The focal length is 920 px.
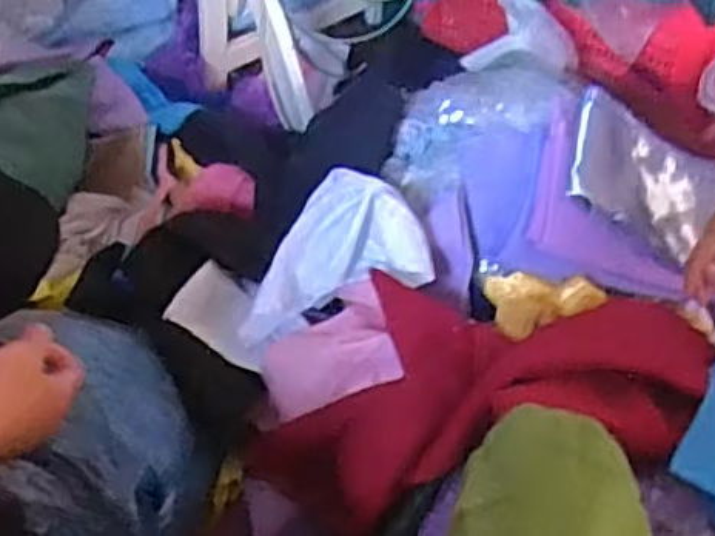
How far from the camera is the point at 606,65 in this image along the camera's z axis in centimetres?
137.2

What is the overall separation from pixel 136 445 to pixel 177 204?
0.395 m

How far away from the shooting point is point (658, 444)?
2.711 feet

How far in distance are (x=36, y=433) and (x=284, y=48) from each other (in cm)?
73.0

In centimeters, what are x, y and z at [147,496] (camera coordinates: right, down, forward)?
(-19.6, 21.4, 85.4)

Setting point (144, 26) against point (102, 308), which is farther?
point (144, 26)

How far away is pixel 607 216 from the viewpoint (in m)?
1.052

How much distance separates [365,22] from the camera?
164.3 centimetres

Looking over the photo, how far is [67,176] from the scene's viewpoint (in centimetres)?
128.1

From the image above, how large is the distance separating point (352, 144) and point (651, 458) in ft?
1.789

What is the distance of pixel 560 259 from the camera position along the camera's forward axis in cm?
106.8

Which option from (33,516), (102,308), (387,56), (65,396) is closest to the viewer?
(65,396)

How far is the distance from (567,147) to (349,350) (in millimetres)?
381

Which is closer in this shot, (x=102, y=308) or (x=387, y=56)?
(x=102, y=308)

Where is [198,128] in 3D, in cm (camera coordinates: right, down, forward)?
(-22.2, -19.4, 127.6)

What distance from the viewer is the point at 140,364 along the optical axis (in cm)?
93.0

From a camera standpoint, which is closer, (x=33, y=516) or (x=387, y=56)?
(x=33, y=516)

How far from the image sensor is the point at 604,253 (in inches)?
41.61

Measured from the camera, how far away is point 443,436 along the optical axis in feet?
2.910

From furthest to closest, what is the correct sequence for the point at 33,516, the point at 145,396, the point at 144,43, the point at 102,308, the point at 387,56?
the point at 387,56
the point at 144,43
the point at 102,308
the point at 145,396
the point at 33,516

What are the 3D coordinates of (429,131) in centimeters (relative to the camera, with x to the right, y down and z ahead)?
(9.2, -17.6, 119.0)

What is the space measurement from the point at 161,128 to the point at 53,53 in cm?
30.4

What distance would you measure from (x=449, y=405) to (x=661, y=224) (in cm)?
37.7
